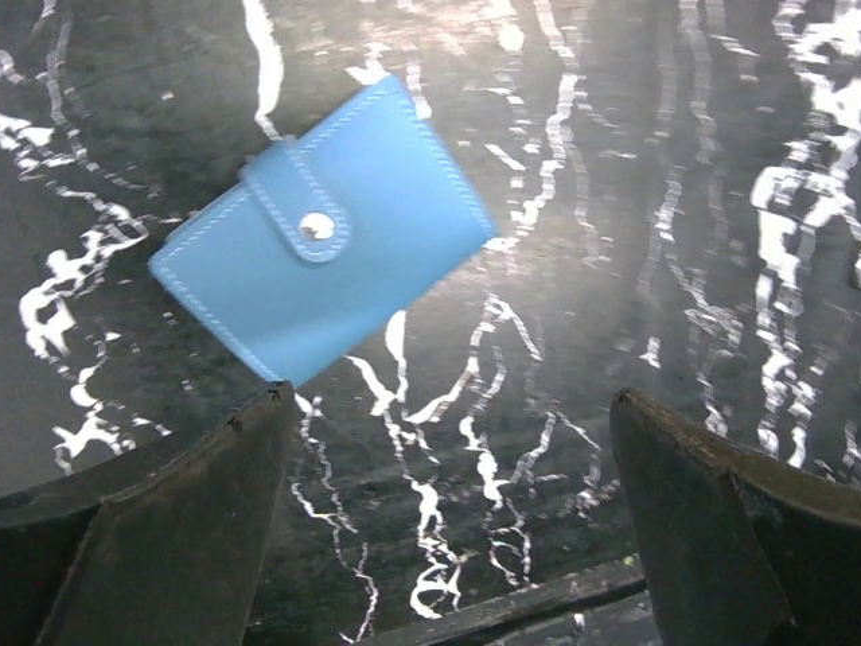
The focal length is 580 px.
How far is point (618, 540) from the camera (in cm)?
33.6
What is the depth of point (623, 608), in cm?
36.2
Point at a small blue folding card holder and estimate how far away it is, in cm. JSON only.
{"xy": [349, 222], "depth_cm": 20.2}
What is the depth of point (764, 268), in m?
0.297
